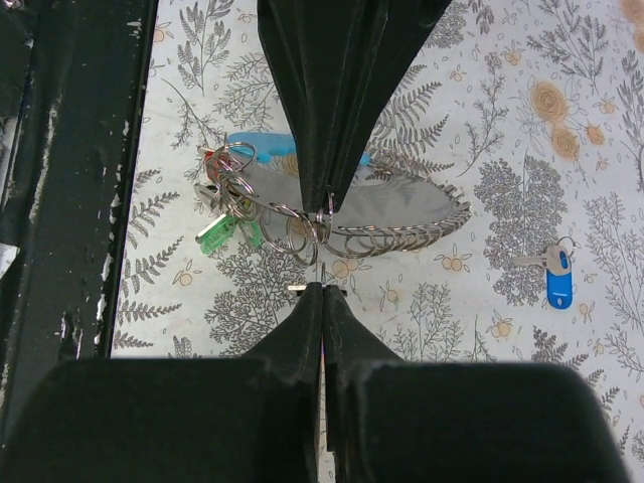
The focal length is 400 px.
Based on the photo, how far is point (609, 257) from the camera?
1.094 ft

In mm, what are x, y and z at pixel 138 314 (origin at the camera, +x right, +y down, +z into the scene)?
(-112, 41, 235)

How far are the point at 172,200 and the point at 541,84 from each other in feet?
1.095

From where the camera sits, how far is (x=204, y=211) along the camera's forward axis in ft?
0.843

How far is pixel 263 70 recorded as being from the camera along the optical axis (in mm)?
288

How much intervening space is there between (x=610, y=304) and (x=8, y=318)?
427mm

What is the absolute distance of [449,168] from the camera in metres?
0.311

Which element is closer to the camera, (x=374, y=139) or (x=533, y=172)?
(x=374, y=139)

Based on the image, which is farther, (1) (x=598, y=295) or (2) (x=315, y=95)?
(1) (x=598, y=295)

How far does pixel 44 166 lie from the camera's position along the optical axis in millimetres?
238

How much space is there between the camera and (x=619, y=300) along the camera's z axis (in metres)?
0.327

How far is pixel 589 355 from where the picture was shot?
0.308 m

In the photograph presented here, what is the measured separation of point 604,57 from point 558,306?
26.0 centimetres

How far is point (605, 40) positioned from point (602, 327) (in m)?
0.285

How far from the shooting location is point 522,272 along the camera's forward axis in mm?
309

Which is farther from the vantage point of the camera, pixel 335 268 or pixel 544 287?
pixel 544 287

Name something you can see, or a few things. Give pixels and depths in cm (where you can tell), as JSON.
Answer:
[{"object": "table", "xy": [483, 331], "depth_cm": 29.0}, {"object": "blue key", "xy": [556, 273], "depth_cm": 31.1}, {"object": "green keys", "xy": [216, 233]}]

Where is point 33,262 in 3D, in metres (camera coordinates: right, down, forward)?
(-0.169, 0.009, 0.226)
